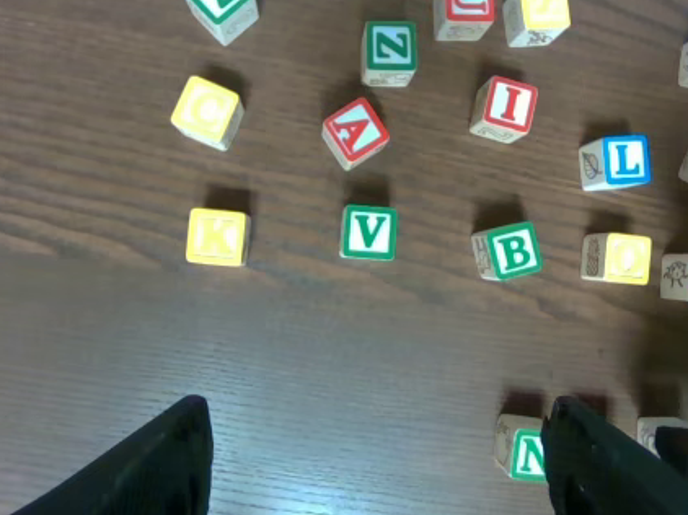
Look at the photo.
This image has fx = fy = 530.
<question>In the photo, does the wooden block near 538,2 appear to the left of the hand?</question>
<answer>no</answer>
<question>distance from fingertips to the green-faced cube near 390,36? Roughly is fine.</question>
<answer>Estimated at 10 inches.</answer>
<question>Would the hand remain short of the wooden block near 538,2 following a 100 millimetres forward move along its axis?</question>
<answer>yes</answer>
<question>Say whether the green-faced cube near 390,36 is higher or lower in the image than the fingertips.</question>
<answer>In the image, the green-faced cube near 390,36 appears higher than the fingertips.</answer>
